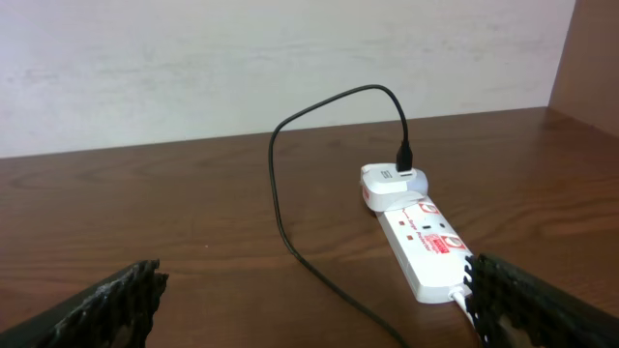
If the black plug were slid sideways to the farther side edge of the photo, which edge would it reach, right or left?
left
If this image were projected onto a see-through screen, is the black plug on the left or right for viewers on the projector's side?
right
